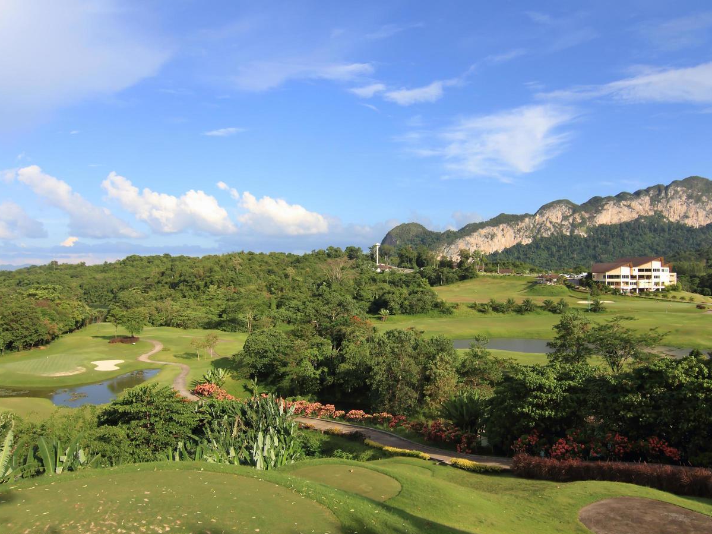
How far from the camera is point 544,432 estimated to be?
17245 millimetres

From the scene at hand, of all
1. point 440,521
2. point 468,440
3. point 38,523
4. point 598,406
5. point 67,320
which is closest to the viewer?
point 38,523

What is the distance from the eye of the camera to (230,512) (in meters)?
8.46

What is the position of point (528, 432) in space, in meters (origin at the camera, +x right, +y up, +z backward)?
(6.34, -6.11, -17.51)

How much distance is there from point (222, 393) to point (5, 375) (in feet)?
77.0

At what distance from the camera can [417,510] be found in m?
10.8

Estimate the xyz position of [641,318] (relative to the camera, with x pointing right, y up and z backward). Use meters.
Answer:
(38.24, -6.90, -63.08)

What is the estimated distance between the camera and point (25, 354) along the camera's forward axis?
169ft

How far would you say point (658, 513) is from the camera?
10407 millimetres

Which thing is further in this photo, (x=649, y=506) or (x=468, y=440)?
(x=468, y=440)

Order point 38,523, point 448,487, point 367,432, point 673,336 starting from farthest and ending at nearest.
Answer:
1. point 673,336
2. point 367,432
3. point 448,487
4. point 38,523

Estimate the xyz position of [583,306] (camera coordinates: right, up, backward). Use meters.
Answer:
(36.08, -6.29, -75.04)

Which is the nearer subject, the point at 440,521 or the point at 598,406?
the point at 440,521

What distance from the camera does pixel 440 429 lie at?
68.1 ft

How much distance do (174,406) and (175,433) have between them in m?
1.13

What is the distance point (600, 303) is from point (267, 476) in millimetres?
75561

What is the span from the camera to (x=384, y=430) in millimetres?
24362

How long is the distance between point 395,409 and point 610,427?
12.9 meters

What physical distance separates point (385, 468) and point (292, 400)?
18950 millimetres

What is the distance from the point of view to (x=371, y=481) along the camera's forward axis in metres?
13.0

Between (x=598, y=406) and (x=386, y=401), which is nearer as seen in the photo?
(x=598, y=406)

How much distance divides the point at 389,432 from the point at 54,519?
58.6 feet

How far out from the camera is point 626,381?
1628 cm
